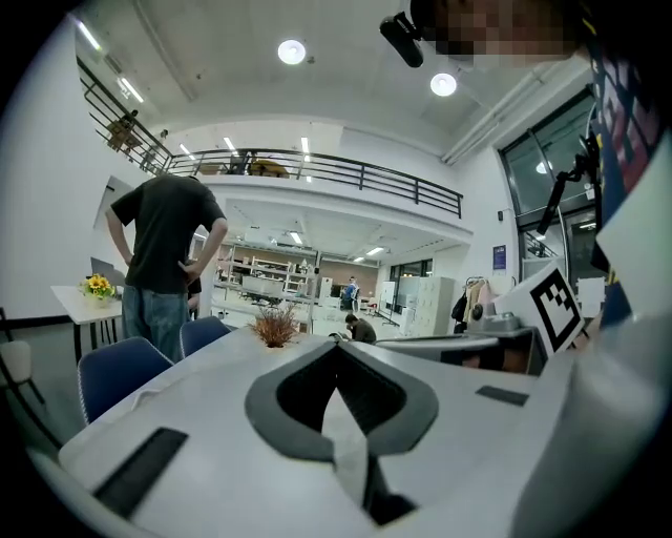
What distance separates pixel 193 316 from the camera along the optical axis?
1.215 meters

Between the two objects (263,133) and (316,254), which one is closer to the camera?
(316,254)

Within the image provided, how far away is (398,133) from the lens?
289.1 cm

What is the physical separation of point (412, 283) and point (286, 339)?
4494mm

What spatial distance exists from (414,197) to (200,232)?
20.459ft

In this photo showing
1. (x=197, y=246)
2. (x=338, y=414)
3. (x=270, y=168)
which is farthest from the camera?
(x=197, y=246)

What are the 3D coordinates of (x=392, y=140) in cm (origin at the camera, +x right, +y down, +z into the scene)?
(135.2, -304.0, 306.2)

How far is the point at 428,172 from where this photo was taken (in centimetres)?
306.0

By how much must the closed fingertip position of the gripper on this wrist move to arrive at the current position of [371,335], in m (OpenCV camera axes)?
(0.566, 1.041, 2.286)

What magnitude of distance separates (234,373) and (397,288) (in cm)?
507.8

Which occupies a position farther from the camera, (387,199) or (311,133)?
(311,133)

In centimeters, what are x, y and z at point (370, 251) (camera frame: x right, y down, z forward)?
(103.8, -48.0, 465.6)

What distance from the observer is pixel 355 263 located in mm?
5261

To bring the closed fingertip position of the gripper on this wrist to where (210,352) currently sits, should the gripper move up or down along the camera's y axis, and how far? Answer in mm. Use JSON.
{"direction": "down", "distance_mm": 314}

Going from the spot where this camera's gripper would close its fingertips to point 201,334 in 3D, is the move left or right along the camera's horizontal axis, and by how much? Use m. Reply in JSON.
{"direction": "left", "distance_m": 0.657}

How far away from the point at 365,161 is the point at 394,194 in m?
0.965

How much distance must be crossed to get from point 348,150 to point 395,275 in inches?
153.41

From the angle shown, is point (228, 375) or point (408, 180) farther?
point (408, 180)

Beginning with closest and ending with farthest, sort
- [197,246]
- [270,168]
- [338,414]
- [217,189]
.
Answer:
[338,414] < [217,189] < [270,168] < [197,246]

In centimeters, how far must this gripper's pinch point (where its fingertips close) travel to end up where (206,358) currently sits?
71.5

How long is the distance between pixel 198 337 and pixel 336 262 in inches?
186.50

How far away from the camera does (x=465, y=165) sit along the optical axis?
2.810 m

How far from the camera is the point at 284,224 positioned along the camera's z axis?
13.352ft

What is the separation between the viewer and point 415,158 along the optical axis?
3073mm

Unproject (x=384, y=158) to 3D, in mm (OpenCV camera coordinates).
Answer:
(1086, -2411, 2999)

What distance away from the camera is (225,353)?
1.849ft

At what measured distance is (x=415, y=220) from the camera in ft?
8.973
